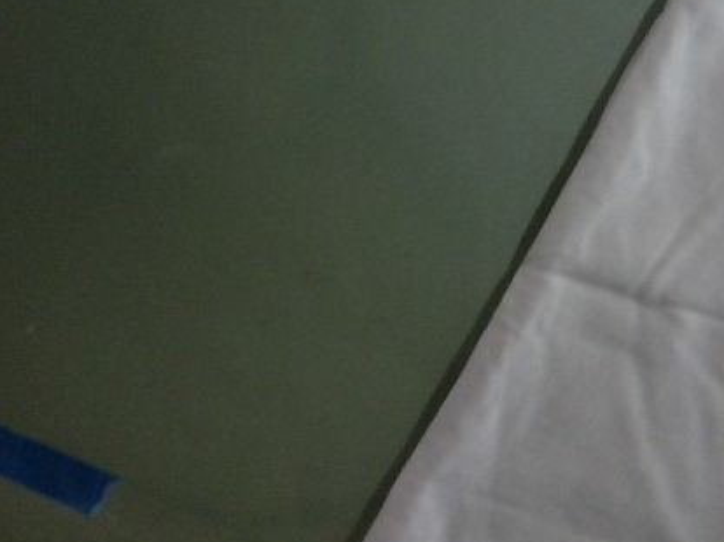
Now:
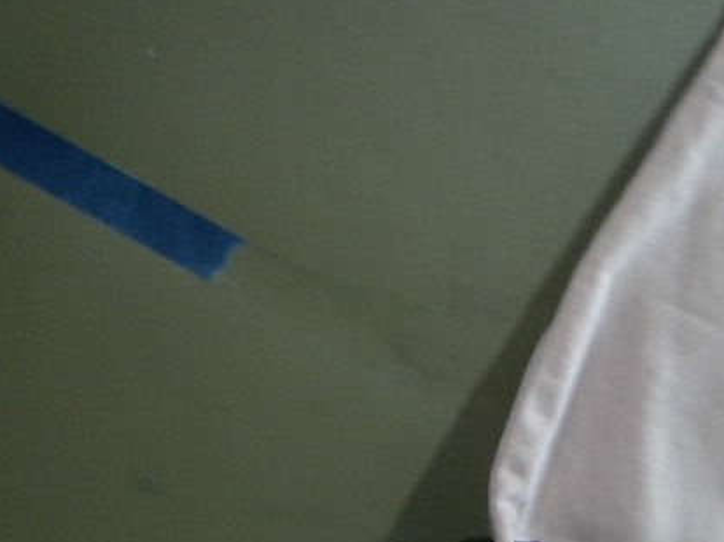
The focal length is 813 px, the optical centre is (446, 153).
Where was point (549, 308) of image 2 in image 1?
[383, 513]
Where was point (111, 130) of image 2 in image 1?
[3, 395]
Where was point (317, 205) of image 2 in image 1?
[181, 444]
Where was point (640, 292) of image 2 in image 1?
[459, 493]
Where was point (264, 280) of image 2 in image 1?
[137, 512]
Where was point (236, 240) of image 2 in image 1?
[112, 479]
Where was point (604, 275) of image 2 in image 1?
[423, 482]
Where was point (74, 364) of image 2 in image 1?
out of view
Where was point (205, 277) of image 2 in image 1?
[86, 512]
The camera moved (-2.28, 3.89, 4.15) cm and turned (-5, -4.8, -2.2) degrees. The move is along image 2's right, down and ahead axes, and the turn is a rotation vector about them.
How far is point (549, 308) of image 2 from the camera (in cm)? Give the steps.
Same point in image 1: (383, 513)
Lens distortion: small
Corrected for the turn = (383, 513) rotated by (5, 4.8, 2.2) degrees = (440, 429)
Disparity in y = 429 − 308 = 121 px
Pixels from centre = 429 − 153 = 276 px
Depth = (focal length × move down − pixels from centre × move ahead) / disparity = (813 × 3.89 − 276 × 4.15) / 121 = (3162.57 − 1145.4) / 121 = 2017.17 / 121 = 16.7 cm
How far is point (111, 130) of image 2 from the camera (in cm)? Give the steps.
Same point in image 1: (3, 395)
Lens distortion: small
Corrected for the turn = (3, 395) rotated by (5, 4.8, 2.2) degrees = (89, 297)
Disparity in y = 297 − 130 = 167 px
Pixels from centre = 297 − 153 = 144 px
Depth = (focal length × move down − pixels from centre × move ahead) / disparity = (813 × 3.89 − 144 × 4.15) / 167 = (3162.57 − 597.6) / 167 = 2564.97 / 167 = 15.4 cm
